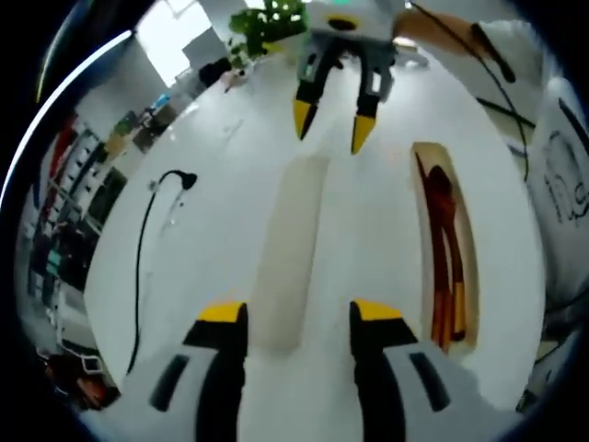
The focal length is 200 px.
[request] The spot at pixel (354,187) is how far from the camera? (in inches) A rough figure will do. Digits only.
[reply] 9
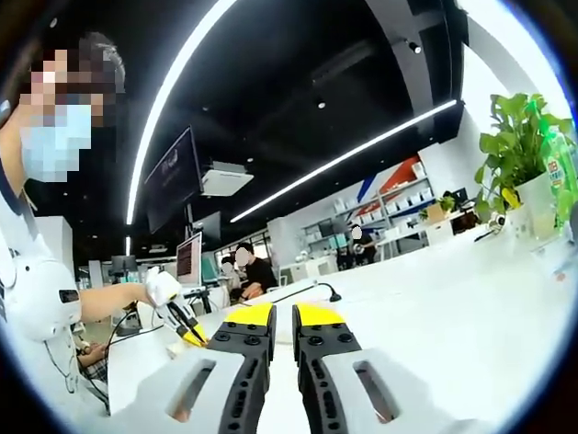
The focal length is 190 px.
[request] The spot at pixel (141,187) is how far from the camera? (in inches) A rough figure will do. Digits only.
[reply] 114
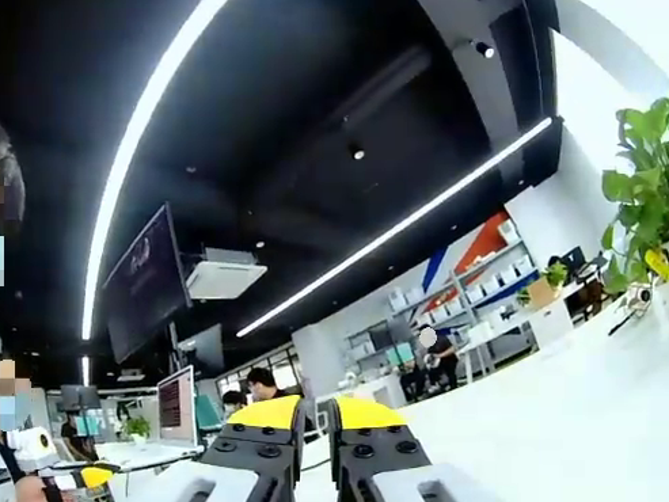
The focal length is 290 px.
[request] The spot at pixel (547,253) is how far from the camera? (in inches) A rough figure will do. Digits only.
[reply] 144
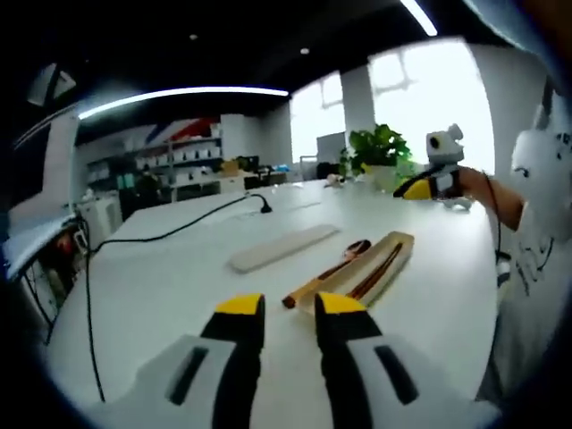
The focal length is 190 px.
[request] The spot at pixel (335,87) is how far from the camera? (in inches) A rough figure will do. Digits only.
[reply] 110
